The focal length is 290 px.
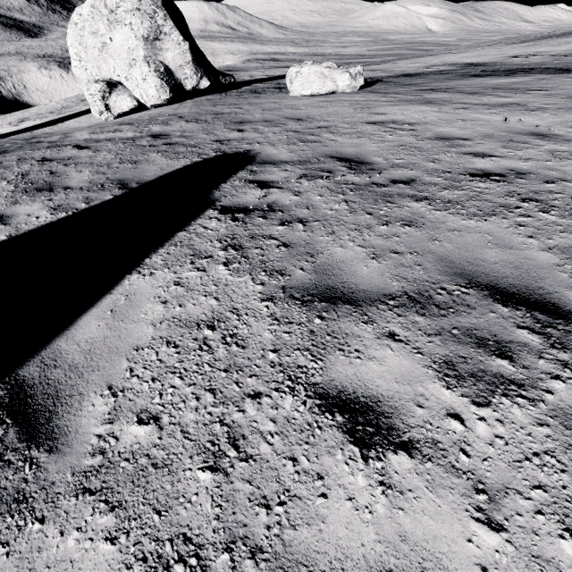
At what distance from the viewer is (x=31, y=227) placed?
414 centimetres

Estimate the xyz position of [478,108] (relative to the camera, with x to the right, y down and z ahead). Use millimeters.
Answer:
(5461, -5030, 8109)

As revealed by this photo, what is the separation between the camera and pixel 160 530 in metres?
1.53

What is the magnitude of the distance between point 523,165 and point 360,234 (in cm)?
369

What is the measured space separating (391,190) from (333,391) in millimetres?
3574

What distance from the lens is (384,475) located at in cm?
164

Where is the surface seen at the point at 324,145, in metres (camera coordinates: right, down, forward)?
(0.89, -3.21, 6.52)

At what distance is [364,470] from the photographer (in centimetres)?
166

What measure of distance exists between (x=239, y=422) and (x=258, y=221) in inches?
106

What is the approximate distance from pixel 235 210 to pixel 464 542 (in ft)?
13.2

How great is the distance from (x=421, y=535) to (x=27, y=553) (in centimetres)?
204

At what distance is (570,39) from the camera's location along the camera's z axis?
1911cm

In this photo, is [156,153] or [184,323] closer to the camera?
[184,323]

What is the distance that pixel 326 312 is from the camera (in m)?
2.58

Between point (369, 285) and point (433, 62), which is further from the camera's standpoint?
point (433, 62)

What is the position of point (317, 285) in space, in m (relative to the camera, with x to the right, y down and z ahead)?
(0.32, 0.00, 2.86)

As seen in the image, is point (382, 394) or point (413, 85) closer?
point (382, 394)

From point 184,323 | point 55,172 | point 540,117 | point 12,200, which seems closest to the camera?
point 184,323

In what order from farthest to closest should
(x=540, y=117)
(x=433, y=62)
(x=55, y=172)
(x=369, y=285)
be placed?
1. (x=433, y=62)
2. (x=540, y=117)
3. (x=55, y=172)
4. (x=369, y=285)

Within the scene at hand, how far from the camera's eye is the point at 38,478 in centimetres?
174

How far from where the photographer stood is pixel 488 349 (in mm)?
2209

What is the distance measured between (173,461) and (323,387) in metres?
1.06

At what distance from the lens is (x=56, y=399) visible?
2113 mm
